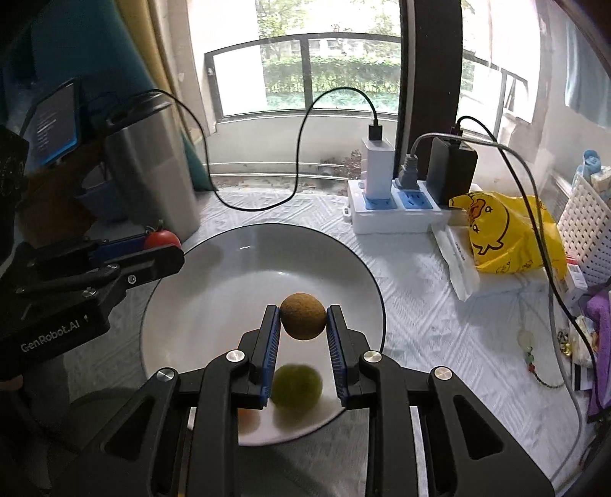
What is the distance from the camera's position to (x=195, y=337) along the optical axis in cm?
16.1

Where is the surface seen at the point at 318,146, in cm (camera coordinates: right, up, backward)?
(11.9, 79.2, -168.1)

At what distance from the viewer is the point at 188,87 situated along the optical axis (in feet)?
4.357

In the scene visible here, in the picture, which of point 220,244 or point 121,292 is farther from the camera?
point 220,244

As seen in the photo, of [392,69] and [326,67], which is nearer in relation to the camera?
[392,69]

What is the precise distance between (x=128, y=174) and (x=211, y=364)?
20.1 centimetres

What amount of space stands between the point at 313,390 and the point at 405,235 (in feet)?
0.595

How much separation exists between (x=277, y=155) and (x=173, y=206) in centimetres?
172.1

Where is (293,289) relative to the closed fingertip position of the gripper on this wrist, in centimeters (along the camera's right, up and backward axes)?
(-0.9, 0.5, -6.0)

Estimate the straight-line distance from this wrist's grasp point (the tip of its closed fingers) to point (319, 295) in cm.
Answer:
5.5

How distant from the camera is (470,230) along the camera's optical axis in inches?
6.79

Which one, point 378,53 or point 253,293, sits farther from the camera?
point 378,53

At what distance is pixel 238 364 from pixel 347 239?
0.182 meters

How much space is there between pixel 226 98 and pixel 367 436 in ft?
6.788

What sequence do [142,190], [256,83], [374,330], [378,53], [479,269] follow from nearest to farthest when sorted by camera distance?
1. [374,330]
2. [479,269]
3. [142,190]
4. [378,53]
5. [256,83]

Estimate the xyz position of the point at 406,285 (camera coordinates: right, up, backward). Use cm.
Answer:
(8.9, -3.1, -18.6)

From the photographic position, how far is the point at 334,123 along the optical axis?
1.532 m

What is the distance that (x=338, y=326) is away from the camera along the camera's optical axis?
0.098 m

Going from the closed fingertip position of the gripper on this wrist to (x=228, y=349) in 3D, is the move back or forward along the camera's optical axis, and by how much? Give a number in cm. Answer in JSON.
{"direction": "forward", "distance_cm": 2.5}

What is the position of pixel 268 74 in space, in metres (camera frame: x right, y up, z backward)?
(-0.256, 1.300, -1.374)

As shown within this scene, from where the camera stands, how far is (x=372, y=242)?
0.227 metres

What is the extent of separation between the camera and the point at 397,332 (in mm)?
157

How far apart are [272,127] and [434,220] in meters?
1.715

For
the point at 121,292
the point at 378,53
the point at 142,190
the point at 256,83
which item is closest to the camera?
the point at 121,292

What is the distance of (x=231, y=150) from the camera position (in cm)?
179.4

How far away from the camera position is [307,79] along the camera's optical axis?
135.6 cm

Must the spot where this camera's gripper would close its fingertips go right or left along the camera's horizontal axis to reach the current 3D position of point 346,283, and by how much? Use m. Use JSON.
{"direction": "right", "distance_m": 0.032}
